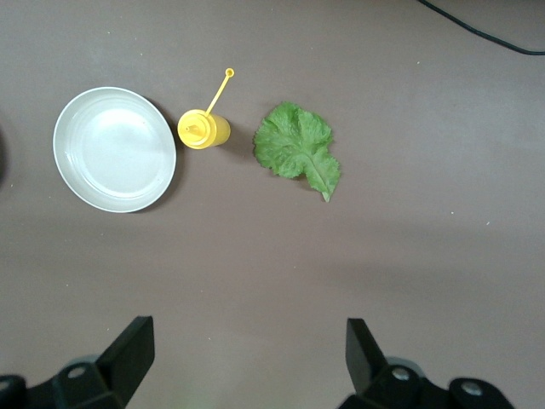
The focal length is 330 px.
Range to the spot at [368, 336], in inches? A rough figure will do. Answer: 5 inches from the camera.
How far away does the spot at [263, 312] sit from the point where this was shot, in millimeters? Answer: The depth is 600 millimeters.
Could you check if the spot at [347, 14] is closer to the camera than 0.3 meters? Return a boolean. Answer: false
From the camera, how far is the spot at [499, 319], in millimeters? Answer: It's about 592 millimeters away.
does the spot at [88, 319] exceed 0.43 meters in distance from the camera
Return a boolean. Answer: true
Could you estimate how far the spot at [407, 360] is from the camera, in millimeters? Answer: It's about 612 millimeters away.
